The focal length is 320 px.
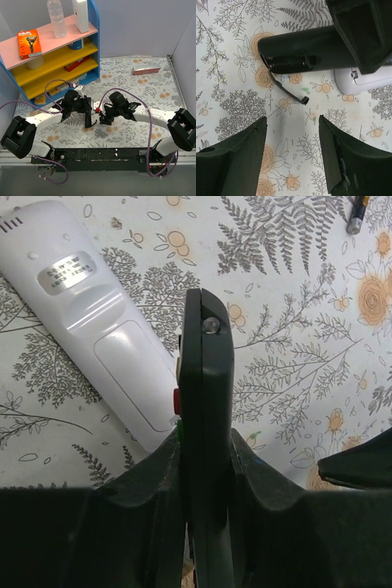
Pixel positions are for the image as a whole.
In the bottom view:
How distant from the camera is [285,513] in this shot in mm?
33

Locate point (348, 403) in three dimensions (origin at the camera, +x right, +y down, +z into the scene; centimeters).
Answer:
(13.5, 1.1, 27.8)

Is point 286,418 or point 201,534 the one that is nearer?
point 201,534

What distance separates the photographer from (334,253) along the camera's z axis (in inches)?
10.27

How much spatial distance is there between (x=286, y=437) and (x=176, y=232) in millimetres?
166

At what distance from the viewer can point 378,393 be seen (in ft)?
0.97

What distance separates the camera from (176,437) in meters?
0.12

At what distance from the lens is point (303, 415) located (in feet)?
0.83

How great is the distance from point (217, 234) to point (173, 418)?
0.13 meters

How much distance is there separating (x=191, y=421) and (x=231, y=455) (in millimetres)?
30

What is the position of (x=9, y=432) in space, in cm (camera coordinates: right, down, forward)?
(-9.5, 2.1, 16.6)

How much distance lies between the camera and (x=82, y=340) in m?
0.16

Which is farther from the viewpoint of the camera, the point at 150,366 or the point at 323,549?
the point at 150,366

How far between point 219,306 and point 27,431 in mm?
130

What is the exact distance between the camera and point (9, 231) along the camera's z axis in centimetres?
14.7

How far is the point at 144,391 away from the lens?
0.17 metres

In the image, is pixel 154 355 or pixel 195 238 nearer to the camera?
pixel 154 355
